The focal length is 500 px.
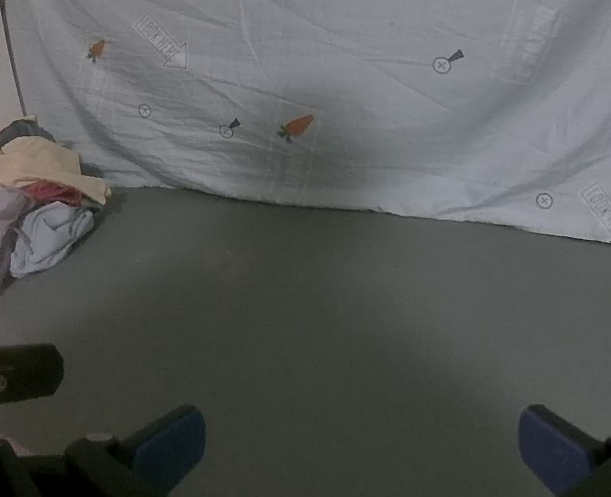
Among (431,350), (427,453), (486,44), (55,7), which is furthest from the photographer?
(55,7)

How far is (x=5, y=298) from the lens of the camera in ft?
2.256

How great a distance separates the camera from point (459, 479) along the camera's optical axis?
1.244ft

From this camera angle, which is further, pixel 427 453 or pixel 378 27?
pixel 378 27

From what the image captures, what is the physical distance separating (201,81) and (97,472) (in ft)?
3.002

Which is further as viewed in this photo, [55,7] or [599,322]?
[55,7]

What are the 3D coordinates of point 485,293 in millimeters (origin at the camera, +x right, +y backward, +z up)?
(242, -641, -60)

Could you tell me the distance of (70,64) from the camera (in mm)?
982

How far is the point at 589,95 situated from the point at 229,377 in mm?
705

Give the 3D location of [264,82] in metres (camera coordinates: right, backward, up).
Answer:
(-0.078, -0.864, 0.299)

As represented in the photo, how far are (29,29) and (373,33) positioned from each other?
0.812 metres

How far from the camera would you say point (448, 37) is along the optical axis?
73.9 cm

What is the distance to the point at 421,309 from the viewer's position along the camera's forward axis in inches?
24.24

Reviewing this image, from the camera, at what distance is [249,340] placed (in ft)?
1.882

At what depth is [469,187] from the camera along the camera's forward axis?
84.3 cm

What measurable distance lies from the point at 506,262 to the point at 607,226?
0.254 metres

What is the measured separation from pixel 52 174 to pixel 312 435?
70.4 centimetres

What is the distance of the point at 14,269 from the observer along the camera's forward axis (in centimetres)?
74.5

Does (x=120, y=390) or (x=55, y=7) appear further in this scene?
(x=55, y=7)

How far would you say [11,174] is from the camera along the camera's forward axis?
0.802 metres

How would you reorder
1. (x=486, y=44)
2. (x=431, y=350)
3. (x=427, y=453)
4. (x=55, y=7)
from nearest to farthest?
(x=427, y=453), (x=431, y=350), (x=486, y=44), (x=55, y=7)

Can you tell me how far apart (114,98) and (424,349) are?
2.709ft

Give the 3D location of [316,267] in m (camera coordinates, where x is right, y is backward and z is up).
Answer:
(0.016, -0.724, -0.028)
